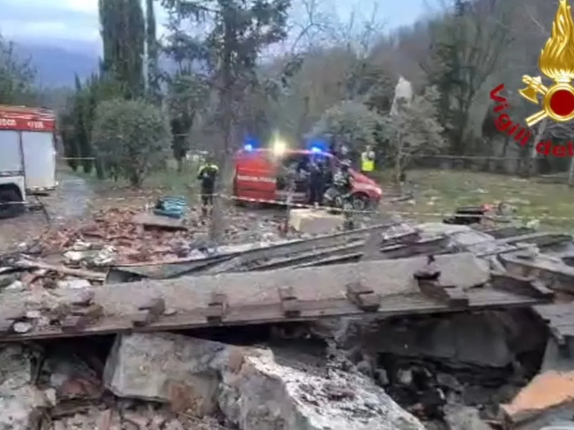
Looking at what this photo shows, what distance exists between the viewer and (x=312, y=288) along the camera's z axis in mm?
4140

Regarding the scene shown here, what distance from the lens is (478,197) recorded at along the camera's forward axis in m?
15.8

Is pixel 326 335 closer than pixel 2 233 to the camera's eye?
Yes

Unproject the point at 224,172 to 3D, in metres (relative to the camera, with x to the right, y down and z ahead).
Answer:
(-1.10, -0.73, 10.29)

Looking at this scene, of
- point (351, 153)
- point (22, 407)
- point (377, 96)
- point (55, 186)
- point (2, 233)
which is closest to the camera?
point (22, 407)

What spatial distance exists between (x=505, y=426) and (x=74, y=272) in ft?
15.8

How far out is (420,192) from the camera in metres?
16.7

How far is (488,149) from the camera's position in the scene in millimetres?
25617

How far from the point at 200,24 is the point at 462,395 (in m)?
8.25

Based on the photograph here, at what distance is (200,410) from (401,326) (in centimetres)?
153

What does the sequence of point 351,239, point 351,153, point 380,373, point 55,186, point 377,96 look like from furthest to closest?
point 377,96
point 351,153
point 55,186
point 351,239
point 380,373

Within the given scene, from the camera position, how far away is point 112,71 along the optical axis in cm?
2344

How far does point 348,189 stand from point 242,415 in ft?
30.9

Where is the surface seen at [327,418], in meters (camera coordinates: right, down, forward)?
(0.20, 1.03, 3.01)

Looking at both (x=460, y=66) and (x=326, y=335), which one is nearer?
(x=326, y=335)

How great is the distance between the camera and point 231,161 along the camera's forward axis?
12263mm

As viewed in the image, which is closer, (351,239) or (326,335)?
(326,335)

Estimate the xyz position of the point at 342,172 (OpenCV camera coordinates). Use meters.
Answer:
(1.12, -0.88, 12.64)

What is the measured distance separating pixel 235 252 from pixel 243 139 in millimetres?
6984

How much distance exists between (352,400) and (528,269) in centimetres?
173

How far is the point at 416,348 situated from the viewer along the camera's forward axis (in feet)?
13.9

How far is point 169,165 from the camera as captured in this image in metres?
19.6

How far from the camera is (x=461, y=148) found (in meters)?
25.7
